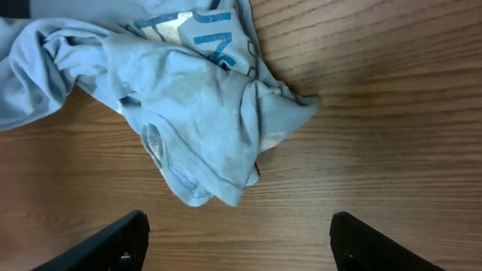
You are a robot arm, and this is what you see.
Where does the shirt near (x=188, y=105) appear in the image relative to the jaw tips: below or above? Above.
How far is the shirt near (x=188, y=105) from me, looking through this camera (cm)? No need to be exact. 18 cm.
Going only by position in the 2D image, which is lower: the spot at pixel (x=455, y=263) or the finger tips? The spot at pixel (x=455, y=263).
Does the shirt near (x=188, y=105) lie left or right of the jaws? Left.
